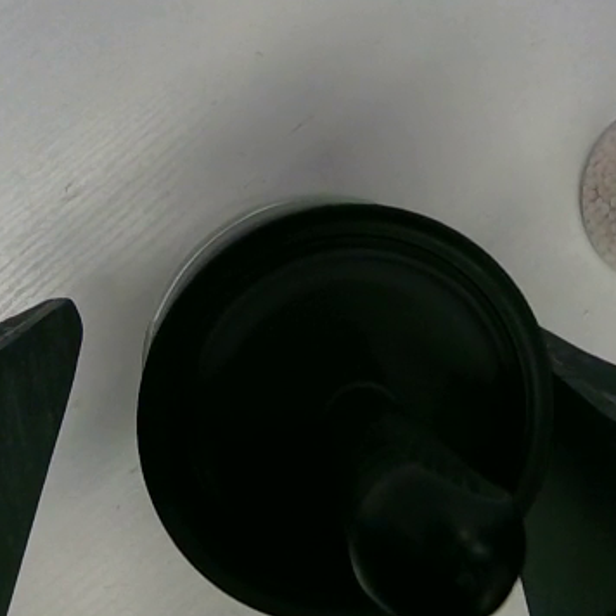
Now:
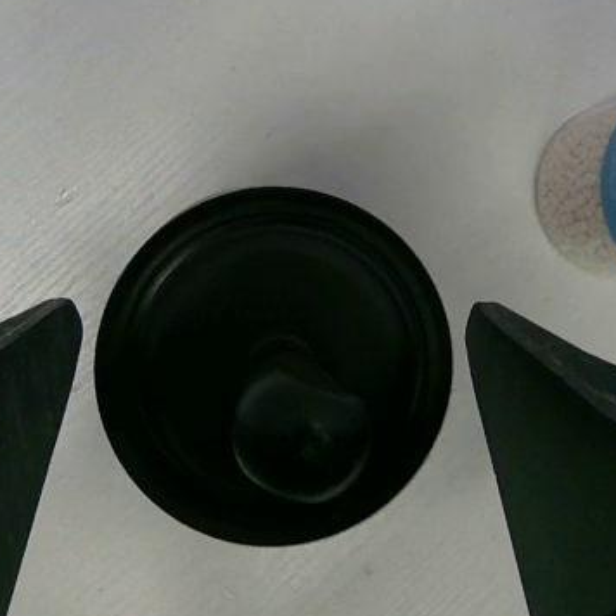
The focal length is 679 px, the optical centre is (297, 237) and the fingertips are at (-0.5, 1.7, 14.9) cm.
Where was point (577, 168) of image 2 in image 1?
out of view
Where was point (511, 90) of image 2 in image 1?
[558, 86]
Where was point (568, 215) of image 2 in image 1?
out of view
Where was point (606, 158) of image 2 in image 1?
out of view
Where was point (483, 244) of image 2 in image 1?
[521, 252]
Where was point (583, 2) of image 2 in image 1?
out of view
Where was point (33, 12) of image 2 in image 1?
out of view
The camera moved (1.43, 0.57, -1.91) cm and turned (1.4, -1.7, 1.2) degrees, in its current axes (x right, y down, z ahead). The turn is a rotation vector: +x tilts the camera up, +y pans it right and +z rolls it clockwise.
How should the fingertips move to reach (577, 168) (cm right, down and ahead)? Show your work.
Match in image 1: out of view, so can't triangulate
Depth ≈ 20.4 cm
Right of the camera = (x - centre x) * depth / focal length = (577 - 297) * 20.4 / 679 = 8.4 cm
Down from the camera = (y - centre y) * depth / focal length = (168 - 237) * 20.4 / 679 = -2.1 cm
From the fingertips = (right, down, depth) - fingertips = (8.4, -2.1, 20.4) - (-0.5, 1.7, 14.9) = (8.9, -3.8, 5.5) cm
Would closing now pinch that exact spot? no
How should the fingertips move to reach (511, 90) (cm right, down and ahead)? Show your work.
Match in image 1: (558, 86)
Lens distortion: small
Corrected for the turn = (558, 86) rotated by (-1.4, 1.7, -1.2) degrees = (577, 96)
Parallax in x = 577 - 511 = 66 px
Pixels from centre = 577 - 297 = 280 px
Depth = (focal length * move right - pixels from centre * move ahead) / parallax = (679 * 1.43 - 280 * (-1.91)) / 66 = (970.97 - (-534.8)) / 66 = 1505.77 / 66 = 22.8 cm
Right of the camera = (x - centre x) * depth / focal length = (511 - 297) * 22.8 / 679 = 7.2 cm
Down from the camera = (y - centre y) * depth / focal length = (90 - 237) * 22.8 / 679 = -4.9 cm
From the fingertips = (right, down, depth) - fingertips = (7.2, -4.9, 22.8) - (-0.5, 1.7, 14.9) = (7.7, -6.6, 7.9) cm
Would closing now pinch that exact spot? no
